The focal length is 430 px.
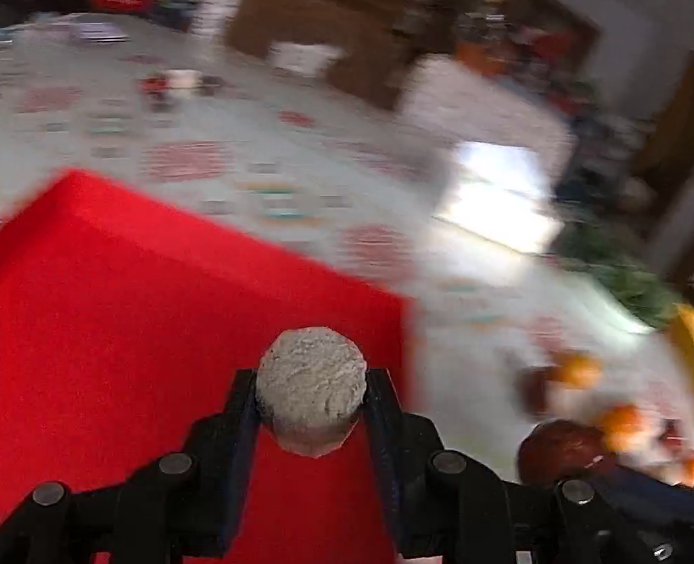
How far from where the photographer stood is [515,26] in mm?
2611

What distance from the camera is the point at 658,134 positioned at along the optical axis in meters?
3.002

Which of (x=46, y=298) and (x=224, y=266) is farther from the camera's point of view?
(x=224, y=266)

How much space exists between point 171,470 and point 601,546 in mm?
83

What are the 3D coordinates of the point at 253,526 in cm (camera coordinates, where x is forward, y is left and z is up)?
(15.9, 3.8, -10.5)

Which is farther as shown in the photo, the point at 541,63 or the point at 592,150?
the point at 592,150

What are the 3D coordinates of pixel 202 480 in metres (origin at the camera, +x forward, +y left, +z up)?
(0.075, 0.028, -0.040)

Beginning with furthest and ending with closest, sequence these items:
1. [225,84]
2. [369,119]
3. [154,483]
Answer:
[369,119]
[225,84]
[154,483]

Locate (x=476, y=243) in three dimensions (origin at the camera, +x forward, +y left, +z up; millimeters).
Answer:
(449, -140, 41)

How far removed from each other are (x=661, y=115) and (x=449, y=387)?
165.63 inches

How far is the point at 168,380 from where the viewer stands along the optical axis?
7.61 inches

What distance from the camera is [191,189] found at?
1.050 feet

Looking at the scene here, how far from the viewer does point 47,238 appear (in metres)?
0.217

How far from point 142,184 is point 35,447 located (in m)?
0.222

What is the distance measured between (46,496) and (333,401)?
0.070m

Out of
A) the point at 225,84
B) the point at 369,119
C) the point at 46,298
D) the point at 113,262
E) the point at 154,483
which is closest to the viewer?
the point at 154,483

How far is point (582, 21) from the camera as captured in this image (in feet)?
11.362

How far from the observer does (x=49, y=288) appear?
196mm

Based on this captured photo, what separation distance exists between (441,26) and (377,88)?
8.089 feet

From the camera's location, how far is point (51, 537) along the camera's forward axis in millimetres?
51

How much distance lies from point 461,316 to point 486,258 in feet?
0.402

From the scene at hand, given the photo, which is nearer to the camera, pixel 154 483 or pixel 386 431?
pixel 154 483

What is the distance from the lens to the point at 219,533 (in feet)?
0.209
